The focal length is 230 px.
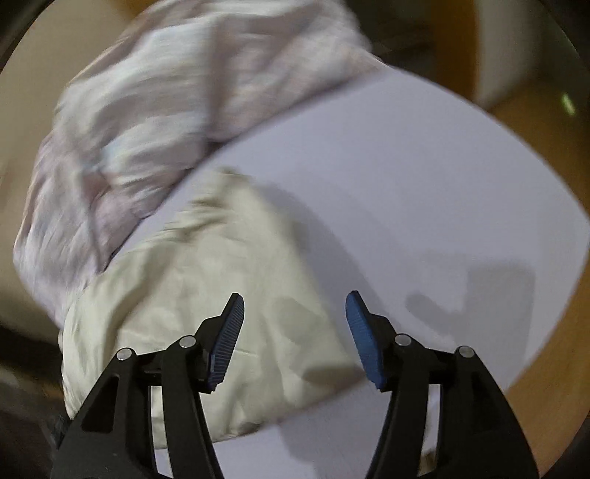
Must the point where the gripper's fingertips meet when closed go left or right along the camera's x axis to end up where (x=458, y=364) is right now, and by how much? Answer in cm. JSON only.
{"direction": "right", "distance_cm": 5.8}

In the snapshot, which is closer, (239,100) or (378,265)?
(378,265)

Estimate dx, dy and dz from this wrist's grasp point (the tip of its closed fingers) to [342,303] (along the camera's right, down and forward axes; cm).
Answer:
(4.5, 2.4, 7.5)

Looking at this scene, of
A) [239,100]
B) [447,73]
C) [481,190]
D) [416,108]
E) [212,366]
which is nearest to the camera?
[212,366]

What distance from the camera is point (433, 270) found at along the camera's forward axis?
0.187 m

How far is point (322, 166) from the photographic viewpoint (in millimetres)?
289

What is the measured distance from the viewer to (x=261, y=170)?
1.075ft

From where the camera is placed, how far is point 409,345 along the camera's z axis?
0.072 metres

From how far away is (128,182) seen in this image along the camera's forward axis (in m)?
0.339

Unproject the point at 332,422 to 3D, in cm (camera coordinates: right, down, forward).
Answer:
(3.3, 15.8, 14.8)

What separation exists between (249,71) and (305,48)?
0.112 metres

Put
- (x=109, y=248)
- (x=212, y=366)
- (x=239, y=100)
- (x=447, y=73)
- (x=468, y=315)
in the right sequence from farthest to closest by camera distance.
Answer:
(x=447, y=73)
(x=109, y=248)
(x=239, y=100)
(x=468, y=315)
(x=212, y=366)

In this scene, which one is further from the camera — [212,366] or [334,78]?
[334,78]

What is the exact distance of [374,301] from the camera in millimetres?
194

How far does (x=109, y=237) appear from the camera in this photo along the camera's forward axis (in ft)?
1.242

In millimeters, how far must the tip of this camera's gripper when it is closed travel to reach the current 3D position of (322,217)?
143

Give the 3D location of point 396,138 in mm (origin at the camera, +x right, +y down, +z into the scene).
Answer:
(143, -141, 270)

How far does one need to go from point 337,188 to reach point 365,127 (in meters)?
0.123

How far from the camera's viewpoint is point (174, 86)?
27.0cm

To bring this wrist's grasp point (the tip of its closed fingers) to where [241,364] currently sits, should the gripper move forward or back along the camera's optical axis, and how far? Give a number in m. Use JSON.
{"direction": "forward", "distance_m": 0.049}

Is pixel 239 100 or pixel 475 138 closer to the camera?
pixel 475 138

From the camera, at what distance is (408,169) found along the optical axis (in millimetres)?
243

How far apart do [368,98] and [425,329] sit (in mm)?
367

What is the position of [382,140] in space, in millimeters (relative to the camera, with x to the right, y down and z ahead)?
(123, -136, 275)

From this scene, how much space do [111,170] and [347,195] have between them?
17.38 inches

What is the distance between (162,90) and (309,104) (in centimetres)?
26.7

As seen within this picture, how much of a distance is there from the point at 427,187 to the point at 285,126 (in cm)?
25.3
